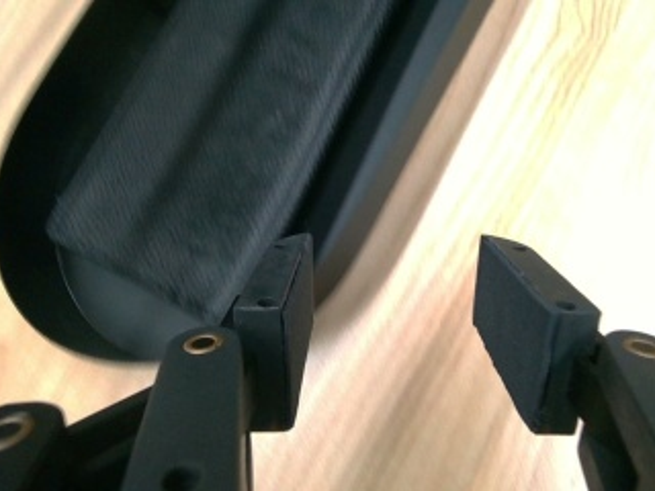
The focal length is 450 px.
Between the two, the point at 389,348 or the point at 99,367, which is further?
the point at 99,367

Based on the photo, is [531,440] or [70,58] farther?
[70,58]

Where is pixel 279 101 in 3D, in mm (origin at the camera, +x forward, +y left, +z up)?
(170, 18, 55)

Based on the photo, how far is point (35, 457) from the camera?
0.052 meters

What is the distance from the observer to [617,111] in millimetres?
153

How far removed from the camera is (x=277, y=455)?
15.6cm

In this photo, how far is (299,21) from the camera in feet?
0.581

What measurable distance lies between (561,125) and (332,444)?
0.140m

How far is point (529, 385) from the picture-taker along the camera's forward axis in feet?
0.259

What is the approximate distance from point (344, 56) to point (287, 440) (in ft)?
0.468

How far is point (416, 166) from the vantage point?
0.169 m

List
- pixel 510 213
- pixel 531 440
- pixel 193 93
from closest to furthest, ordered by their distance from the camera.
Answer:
pixel 531 440, pixel 510 213, pixel 193 93

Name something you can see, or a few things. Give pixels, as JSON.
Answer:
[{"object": "tray", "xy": [379, 174]}]

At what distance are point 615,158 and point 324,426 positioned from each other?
0.453ft

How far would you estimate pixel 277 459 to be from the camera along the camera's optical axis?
0.156 m

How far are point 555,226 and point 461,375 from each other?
0.061 m

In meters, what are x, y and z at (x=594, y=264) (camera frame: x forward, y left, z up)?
(0.142, -0.089, -0.006)

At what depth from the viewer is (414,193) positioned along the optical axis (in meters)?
0.167
